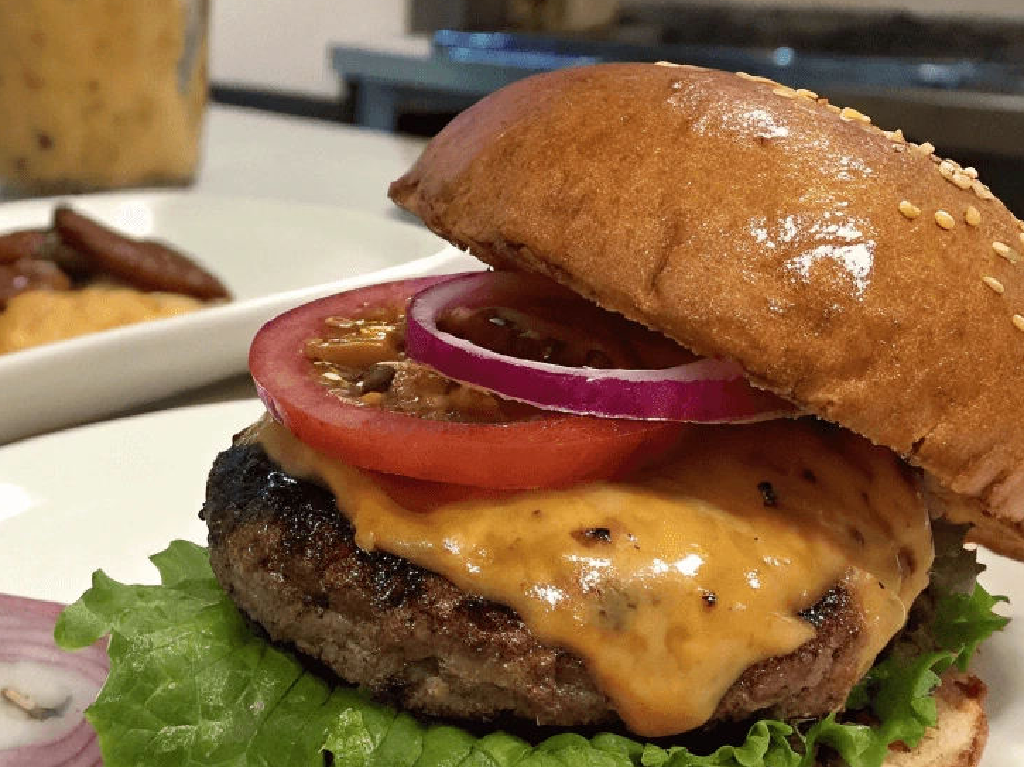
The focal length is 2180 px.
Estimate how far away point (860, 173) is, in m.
0.32
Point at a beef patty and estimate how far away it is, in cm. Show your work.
Pixel: (451, 622)
Endpoints: (213, 558), (838, 708)
Apparent size = sqrt((838 - 213)^2 + (708 - 558)^2) = 643 px
Physical size ≈ 9.5 cm
Distance = focal length * physical size / apparent size = 2180 * 9.5 / 643 = 32.2 cm
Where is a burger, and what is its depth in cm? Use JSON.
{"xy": [616, 534], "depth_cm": 31.2}
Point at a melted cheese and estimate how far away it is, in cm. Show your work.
Pixel: (667, 554)
Endpoints: (262, 444), (928, 560)
Apparent size = sqrt((928 - 262)^2 + (560 - 444)^2) = 676 px
Physical size ≈ 9.8 cm
Distance = focal length * physical size / apparent size = 2180 * 9.8 / 676 = 31.6 cm
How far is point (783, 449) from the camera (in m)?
0.33
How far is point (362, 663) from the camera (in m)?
0.32
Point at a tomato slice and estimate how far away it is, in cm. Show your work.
Pixel: (431, 438)
Endpoints: (249, 360), (665, 447)
Apparent size = sqrt((665 - 249)^2 + (447 - 360)^2) = 425 px
Physical size ≈ 6.3 cm
Distance = focal length * physical size / apparent size = 2180 * 6.3 / 425 = 32.3 cm
